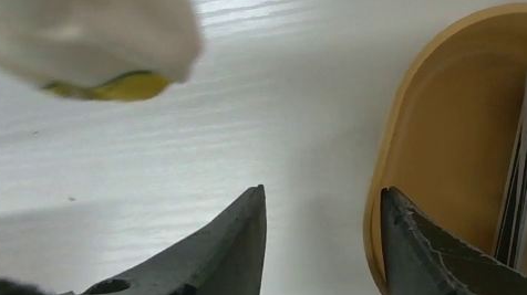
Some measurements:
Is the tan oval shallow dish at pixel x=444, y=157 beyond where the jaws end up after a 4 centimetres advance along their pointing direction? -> nope
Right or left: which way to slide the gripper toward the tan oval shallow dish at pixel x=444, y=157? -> Should be right.
